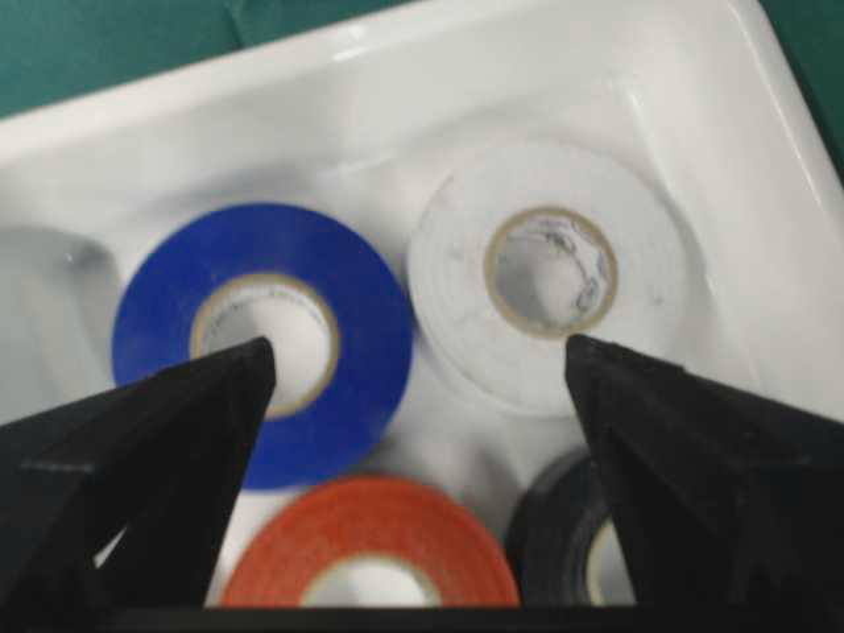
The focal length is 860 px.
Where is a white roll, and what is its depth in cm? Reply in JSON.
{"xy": [543, 244], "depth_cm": 24.6}
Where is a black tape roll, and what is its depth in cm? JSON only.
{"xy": [561, 514], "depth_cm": 22.5}
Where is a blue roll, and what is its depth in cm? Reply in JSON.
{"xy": [306, 445], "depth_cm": 21.4}
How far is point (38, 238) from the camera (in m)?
0.217
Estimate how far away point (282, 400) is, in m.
0.231
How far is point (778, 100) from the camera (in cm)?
22.6
